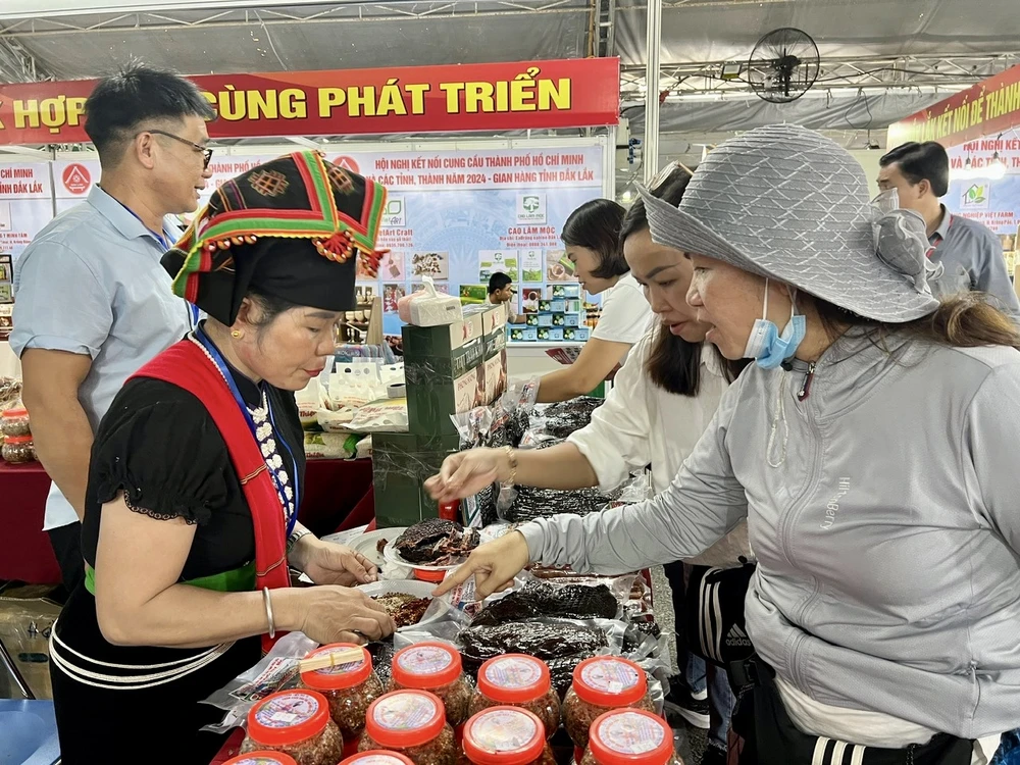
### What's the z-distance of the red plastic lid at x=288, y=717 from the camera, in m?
Estimated at 1.12 m.

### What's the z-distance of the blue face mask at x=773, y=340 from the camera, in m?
Estimated at 1.28 m.

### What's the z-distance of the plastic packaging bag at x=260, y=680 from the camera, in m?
Estimated at 1.30 m.

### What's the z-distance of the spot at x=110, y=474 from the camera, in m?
Estimated at 1.26 m.

